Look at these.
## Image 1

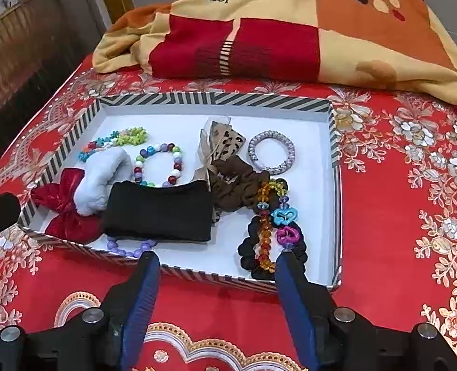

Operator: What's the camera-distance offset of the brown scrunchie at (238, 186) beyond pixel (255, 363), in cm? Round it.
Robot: 8 cm
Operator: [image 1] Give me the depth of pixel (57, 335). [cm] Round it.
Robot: 7 cm
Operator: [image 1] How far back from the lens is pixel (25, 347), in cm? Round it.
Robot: 6 cm
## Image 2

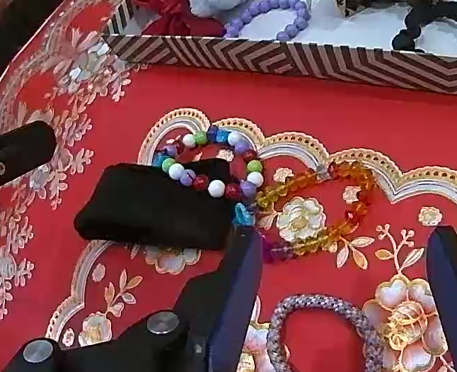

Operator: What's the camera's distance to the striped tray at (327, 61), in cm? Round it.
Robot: 25 cm
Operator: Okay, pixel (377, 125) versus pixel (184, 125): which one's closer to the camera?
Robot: pixel (377, 125)
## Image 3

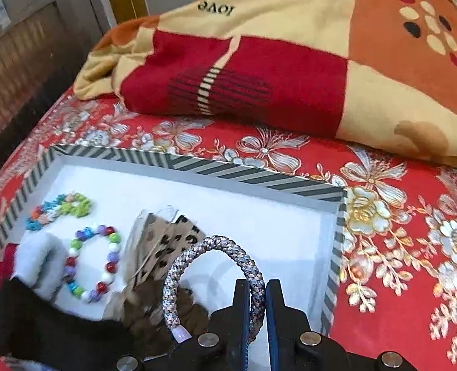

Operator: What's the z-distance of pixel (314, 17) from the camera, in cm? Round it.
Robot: 26 cm
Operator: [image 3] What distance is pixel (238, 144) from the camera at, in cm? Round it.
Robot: 27 cm
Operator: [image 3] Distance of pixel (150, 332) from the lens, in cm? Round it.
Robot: 15 cm
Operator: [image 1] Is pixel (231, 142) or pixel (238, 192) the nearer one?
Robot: pixel (238, 192)
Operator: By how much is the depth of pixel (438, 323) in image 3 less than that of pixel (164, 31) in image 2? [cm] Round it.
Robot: 20 cm
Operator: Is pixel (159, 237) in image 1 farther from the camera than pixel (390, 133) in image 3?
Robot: yes
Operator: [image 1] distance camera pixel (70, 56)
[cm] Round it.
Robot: 63 cm
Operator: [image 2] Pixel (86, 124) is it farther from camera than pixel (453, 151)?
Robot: yes
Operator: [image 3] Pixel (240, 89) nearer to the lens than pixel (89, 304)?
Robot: no
